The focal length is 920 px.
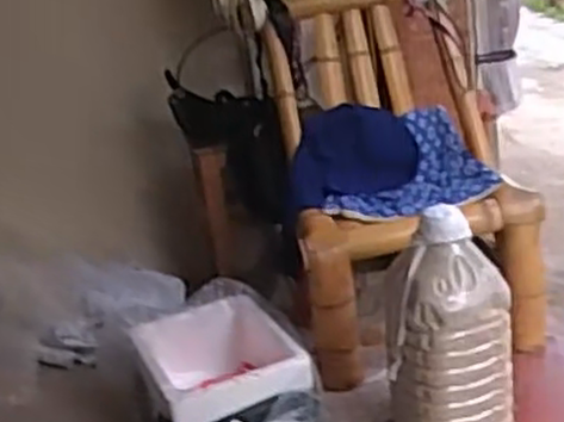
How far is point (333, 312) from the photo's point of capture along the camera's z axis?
1.659 m

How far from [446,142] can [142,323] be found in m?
0.719

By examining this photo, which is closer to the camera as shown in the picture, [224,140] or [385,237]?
[385,237]

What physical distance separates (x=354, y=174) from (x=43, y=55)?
98.9cm

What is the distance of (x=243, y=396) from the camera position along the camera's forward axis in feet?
4.841

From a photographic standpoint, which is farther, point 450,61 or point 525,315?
point 450,61

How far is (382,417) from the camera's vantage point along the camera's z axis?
1.575 m

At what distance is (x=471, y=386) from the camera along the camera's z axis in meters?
1.406

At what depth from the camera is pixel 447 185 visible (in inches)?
71.56

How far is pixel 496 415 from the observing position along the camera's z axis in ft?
4.740

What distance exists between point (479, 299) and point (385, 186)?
46.1 cm

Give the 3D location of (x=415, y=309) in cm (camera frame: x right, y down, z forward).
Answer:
(20.3, 14.9, 137.7)

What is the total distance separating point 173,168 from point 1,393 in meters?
0.879

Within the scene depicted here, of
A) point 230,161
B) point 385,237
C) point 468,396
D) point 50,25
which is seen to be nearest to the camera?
point 468,396

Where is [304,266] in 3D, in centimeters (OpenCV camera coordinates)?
(4.1, 10.1, 165.6)

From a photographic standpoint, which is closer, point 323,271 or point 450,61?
point 323,271

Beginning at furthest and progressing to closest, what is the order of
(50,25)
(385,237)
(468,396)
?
(50,25) > (385,237) > (468,396)

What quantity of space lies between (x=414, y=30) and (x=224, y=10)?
39.1 centimetres

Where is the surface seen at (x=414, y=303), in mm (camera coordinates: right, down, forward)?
(202, 141, 1381)

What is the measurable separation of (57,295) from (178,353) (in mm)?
407

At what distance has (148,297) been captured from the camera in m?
2.055

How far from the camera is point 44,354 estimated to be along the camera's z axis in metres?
1.934

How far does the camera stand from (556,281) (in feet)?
6.660
